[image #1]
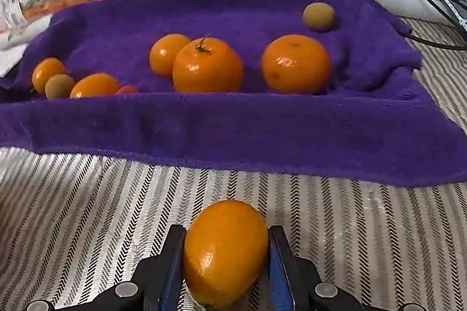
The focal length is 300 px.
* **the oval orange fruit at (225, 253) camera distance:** 3.8 inches
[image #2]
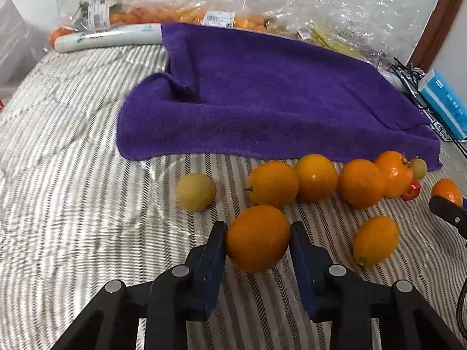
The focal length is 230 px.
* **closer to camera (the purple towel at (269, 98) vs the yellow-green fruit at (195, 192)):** The yellow-green fruit
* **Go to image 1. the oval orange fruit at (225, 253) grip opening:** 1.2 inches
